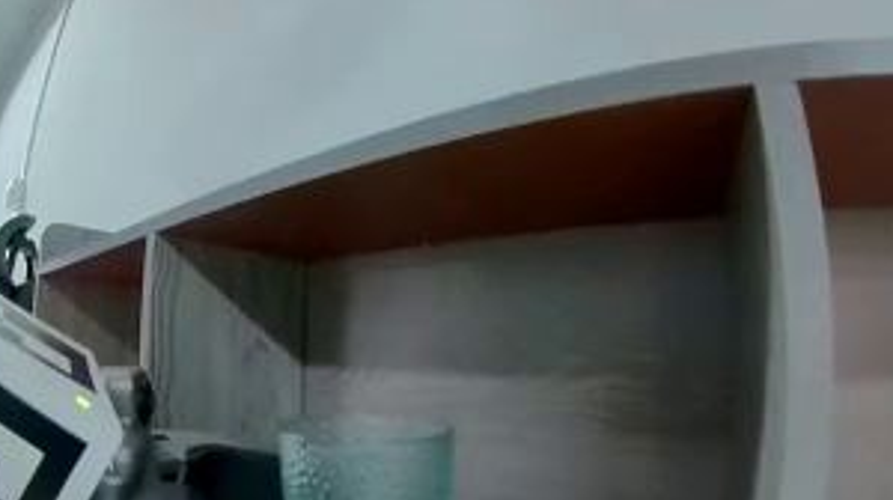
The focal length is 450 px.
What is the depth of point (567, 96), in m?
0.124
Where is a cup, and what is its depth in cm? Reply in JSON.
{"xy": [373, 474], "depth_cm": 15.3}
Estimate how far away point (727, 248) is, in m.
0.196
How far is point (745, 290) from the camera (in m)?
0.150
